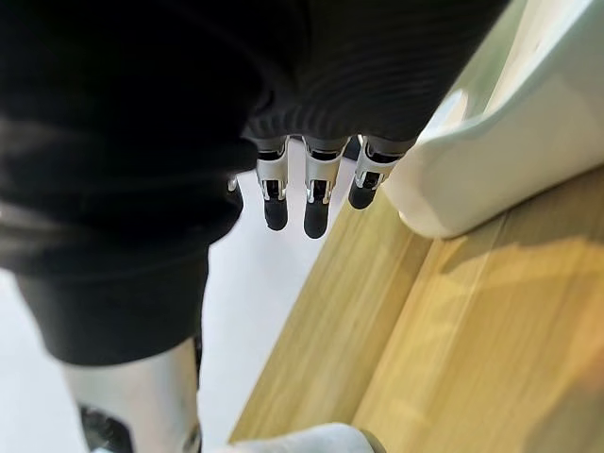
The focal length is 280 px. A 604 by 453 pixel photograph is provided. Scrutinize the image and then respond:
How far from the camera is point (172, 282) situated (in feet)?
0.181

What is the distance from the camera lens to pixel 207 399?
277 mm

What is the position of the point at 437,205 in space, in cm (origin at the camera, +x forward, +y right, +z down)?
(16.6, 8.3, -1.8)

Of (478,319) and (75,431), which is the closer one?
(478,319)

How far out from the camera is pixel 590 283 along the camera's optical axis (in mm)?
88

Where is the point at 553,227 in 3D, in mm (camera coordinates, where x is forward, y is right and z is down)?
(111, 102, -3)

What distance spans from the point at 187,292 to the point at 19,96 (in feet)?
0.130

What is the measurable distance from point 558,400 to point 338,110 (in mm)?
101

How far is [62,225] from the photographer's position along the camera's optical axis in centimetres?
4.4

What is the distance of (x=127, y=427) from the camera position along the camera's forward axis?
0.062 meters

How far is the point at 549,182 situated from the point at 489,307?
0.056 meters

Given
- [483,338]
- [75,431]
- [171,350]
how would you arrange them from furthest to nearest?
[75,431] > [483,338] > [171,350]

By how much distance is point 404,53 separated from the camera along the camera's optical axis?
4.9cm

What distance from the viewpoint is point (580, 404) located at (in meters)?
0.073

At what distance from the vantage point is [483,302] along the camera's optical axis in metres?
0.130

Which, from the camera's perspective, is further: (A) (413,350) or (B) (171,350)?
(A) (413,350)

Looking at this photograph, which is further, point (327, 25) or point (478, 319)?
point (478, 319)

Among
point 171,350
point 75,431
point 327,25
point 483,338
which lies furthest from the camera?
point 75,431

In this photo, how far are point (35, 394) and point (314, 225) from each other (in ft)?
1.257

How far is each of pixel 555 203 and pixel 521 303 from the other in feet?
0.137

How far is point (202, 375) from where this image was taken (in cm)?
28.1

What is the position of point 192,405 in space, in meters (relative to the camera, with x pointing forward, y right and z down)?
(0.072, -0.026, 0.043)

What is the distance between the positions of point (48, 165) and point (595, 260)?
138 millimetres
